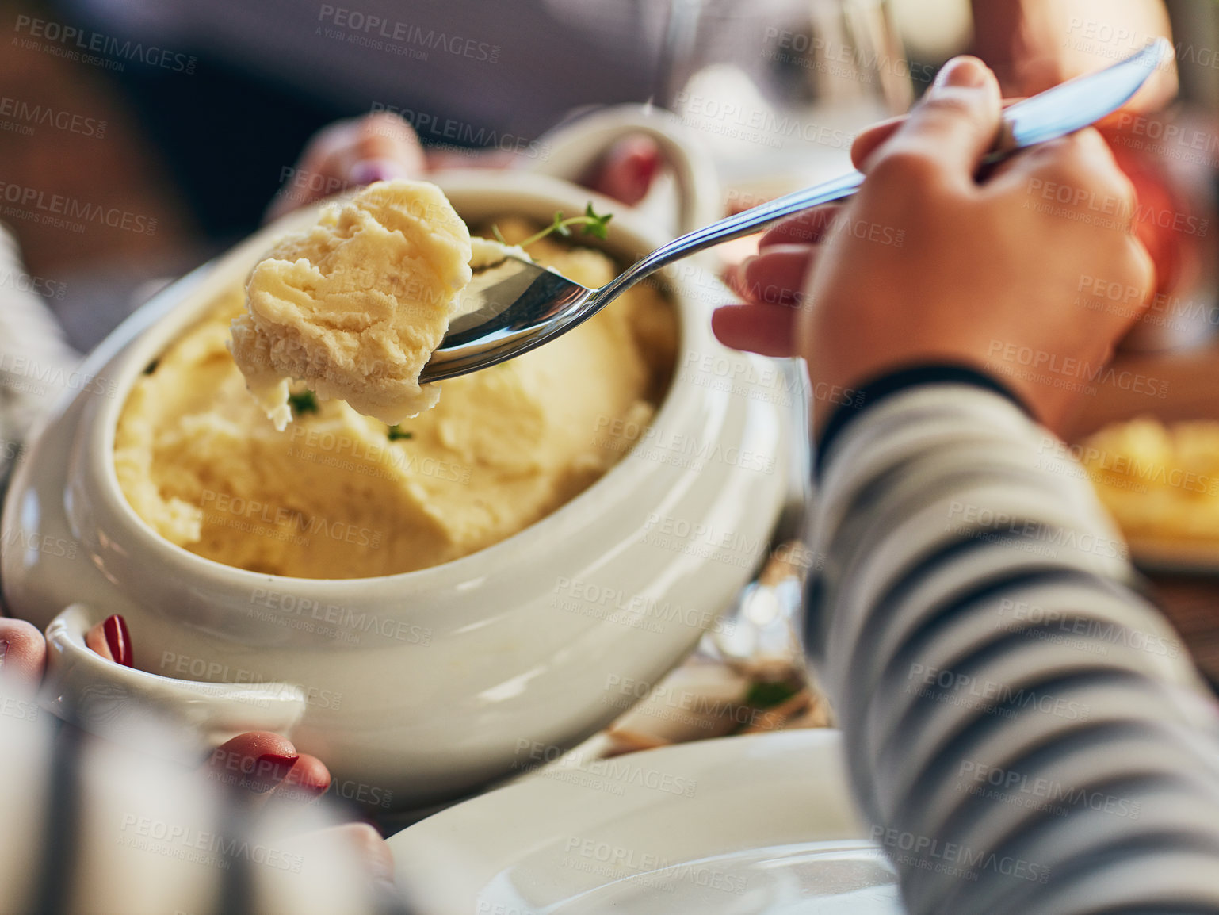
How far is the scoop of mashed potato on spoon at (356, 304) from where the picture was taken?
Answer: Approximately 30.3 cm
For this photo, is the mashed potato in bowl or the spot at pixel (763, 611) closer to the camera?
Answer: The mashed potato in bowl
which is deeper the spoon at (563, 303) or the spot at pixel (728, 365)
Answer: The spot at pixel (728, 365)
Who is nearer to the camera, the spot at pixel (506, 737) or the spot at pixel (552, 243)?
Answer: The spot at pixel (506, 737)
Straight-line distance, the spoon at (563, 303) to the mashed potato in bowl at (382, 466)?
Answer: Approximately 6.6 cm
